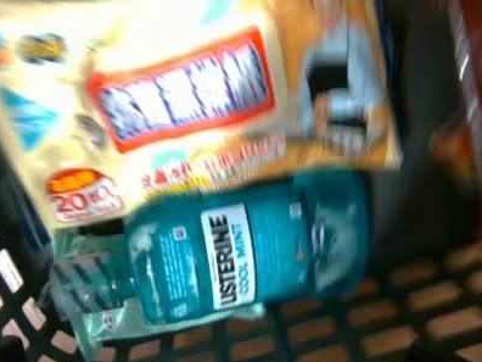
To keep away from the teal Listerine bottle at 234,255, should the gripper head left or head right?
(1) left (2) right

(1) left

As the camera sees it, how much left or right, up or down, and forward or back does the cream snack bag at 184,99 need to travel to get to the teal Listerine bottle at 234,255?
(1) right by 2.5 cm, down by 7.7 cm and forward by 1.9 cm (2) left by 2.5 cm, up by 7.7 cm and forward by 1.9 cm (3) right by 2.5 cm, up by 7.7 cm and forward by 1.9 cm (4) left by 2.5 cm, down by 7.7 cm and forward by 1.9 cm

(1) right by 2.5 cm, down by 7.7 cm and forward by 1.9 cm

